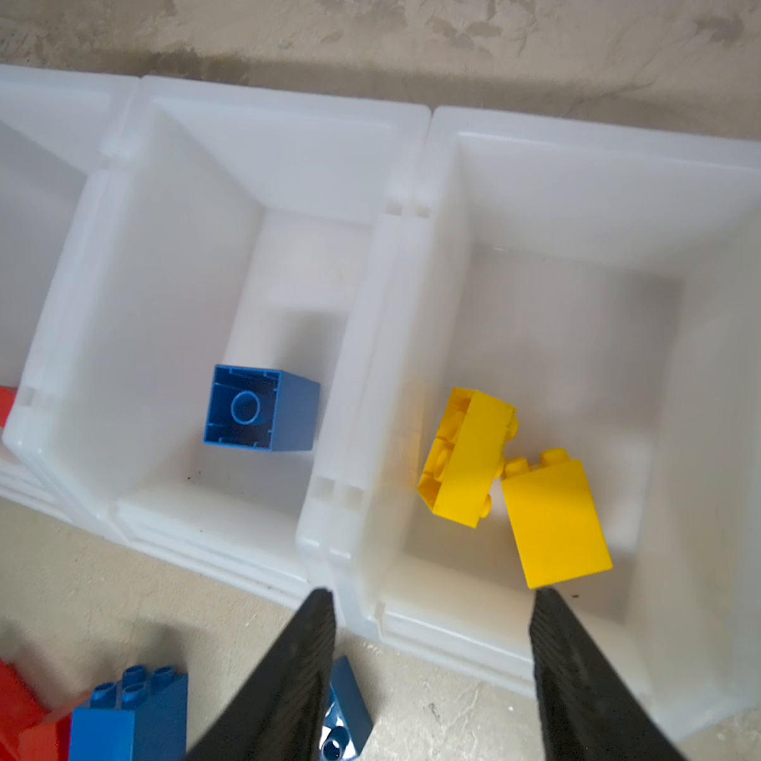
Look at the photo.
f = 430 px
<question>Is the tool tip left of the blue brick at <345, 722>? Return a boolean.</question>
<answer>false</answer>
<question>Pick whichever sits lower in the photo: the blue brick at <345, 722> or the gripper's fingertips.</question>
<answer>the blue brick at <345, 722></answer>
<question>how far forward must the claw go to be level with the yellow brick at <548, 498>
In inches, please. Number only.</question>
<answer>2.6</answer>
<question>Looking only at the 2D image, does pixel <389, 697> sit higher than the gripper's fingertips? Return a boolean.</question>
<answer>false</answer>
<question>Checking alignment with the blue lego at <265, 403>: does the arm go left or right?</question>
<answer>left</answer>
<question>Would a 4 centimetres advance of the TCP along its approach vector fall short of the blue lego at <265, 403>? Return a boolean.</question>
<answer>true</answer>
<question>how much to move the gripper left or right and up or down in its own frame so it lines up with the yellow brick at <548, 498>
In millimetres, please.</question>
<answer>right: 46; down: 26</answer>
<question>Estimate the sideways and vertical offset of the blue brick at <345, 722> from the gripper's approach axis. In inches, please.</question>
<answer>left: 1.4; down: 4.6</answer>
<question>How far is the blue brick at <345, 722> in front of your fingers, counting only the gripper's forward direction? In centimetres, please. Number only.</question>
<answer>3.9</answer>
